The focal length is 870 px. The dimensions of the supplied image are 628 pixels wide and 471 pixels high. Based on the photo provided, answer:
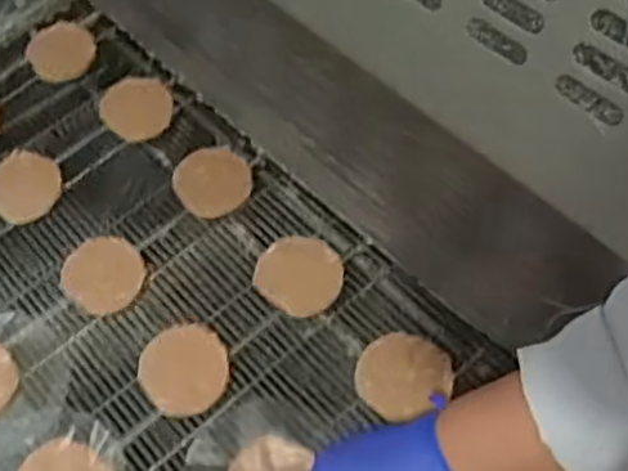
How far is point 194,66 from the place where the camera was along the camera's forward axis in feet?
2.350

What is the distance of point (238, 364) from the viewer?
2.176 ft

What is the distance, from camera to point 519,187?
0.480m

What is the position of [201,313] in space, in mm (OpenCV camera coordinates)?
(-90, 62, 692)

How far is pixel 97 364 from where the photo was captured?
67.0 cm

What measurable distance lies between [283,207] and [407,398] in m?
0.204

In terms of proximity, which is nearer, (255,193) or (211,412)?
(211,412)

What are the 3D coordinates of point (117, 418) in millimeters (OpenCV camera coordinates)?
(-147, 137, 643)

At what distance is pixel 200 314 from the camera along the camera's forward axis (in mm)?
691

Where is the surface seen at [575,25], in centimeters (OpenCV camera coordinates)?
(12.8, -10.3, 42.9)

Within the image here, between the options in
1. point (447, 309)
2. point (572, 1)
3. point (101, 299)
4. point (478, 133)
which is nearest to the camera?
point (572, 1)

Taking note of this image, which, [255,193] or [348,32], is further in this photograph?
[255,193]

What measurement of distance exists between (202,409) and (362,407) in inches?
4.67

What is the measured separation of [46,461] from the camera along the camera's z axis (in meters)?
0.630

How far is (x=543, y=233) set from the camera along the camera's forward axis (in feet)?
1.591

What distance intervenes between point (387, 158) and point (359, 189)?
0.175 ft

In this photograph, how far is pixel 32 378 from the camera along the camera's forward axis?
2.203ft

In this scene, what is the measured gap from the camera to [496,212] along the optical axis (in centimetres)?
51.3

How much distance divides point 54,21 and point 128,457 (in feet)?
1.583

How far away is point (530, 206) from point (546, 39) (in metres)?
0.092

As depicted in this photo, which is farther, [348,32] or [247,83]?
[247,83]

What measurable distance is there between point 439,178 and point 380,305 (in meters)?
0.174

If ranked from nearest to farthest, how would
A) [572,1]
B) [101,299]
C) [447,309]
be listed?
1. [572,1]
2. [447,309]
3. [101,299]
